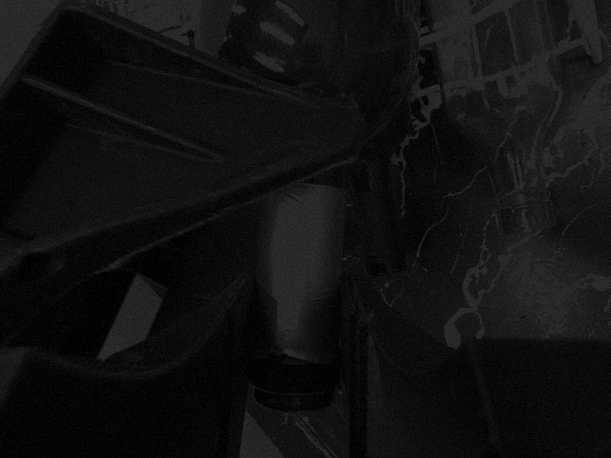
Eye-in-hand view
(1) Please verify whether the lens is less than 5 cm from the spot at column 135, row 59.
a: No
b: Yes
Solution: a
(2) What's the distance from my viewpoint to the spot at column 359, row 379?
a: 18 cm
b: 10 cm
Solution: b
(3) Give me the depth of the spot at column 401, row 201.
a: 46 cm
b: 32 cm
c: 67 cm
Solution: b
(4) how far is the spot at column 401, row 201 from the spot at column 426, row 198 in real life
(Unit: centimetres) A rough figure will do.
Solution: 2 cm.
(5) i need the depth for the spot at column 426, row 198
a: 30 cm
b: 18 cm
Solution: a
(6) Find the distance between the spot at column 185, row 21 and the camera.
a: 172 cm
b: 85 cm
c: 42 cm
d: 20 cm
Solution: c
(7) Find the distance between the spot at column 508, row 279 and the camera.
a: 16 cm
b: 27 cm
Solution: b
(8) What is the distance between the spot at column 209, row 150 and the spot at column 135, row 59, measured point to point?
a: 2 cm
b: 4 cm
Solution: b
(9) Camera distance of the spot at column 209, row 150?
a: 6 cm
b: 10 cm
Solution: b
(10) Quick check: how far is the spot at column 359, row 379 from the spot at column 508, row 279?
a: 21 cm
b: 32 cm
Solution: a
